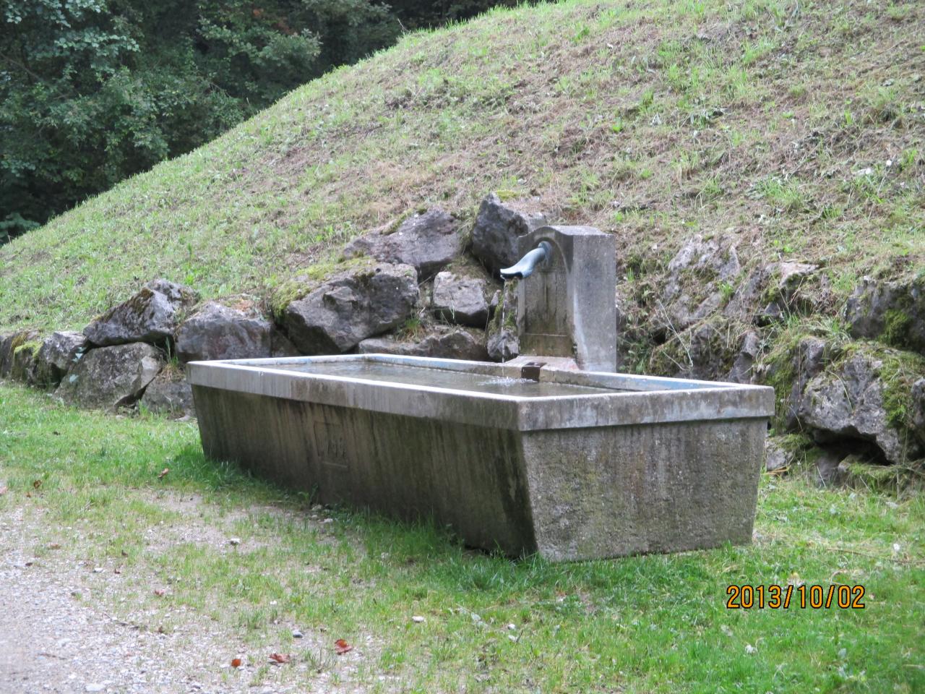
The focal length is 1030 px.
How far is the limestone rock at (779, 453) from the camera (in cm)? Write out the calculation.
Edges: (775, 437), (775, 472)
Real size ≈ 24.6 cm
Size in the image = 472 − 437 = 35 px
Distance from the camera = focal length × real size ÷ size in the image = 1030 × 24.6 ÷ 35 = 723.9 cm
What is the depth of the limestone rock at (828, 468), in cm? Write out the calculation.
Edges: (834, 450), (822, 484)
Real size ≈ 24.7 cm
Size in the image = √((834 − 822)² + (484 − 450)²) = 36 px
Distance from the camera = focal length × real size ÷ size in the image = 1030 × 24.7 ÷ 36 = 706.7 cm
